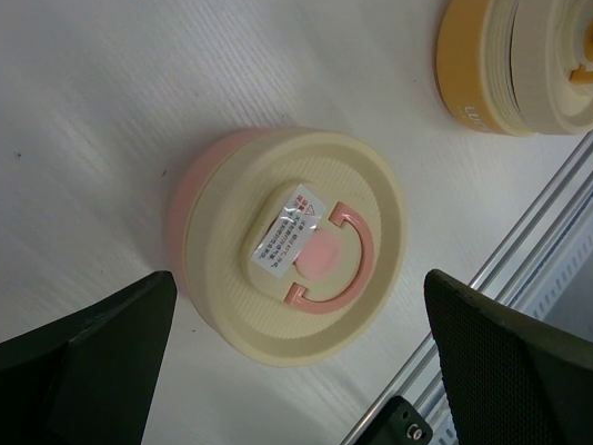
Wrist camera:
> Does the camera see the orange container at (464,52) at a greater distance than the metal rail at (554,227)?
nope
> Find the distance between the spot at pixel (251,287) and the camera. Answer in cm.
19.6 centimeters
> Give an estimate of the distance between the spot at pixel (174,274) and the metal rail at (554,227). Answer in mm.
386 millimeters
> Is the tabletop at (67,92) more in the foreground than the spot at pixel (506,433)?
nope
